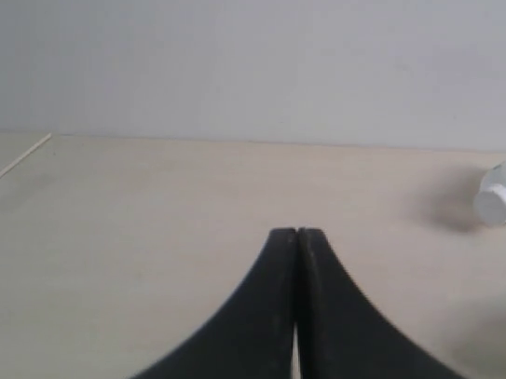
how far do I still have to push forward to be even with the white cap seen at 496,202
The white cap seen at 496,202 is 339mm ahead.
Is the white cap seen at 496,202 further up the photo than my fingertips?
Yes.
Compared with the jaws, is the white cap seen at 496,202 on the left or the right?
Pretty sure it's right.
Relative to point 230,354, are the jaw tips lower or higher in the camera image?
In the camera image, the jaw tips appear higher than point 230,354.
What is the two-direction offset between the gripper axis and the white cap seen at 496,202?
Shift 212mm to the right and 165mm down.
